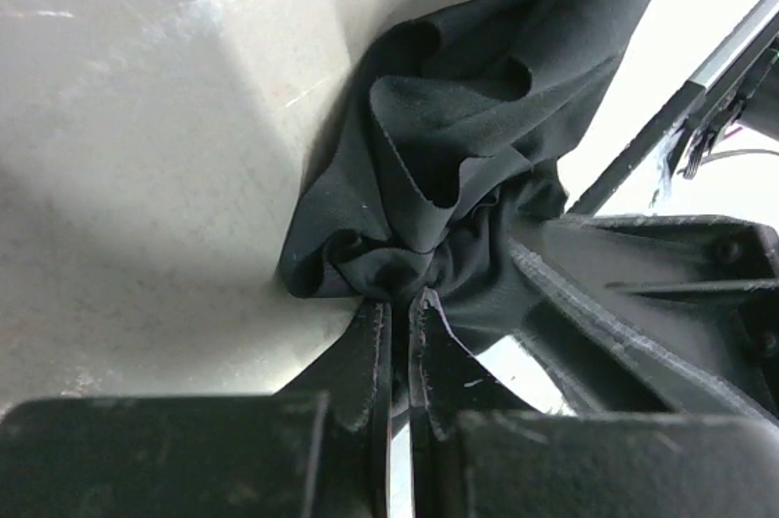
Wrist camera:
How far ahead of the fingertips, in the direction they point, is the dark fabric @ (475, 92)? Approximately 0.5 in.
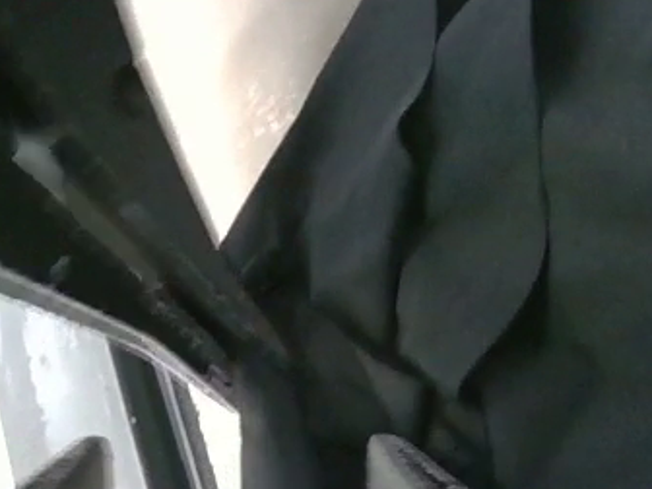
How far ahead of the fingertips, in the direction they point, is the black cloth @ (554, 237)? Approximately 0.5 in.
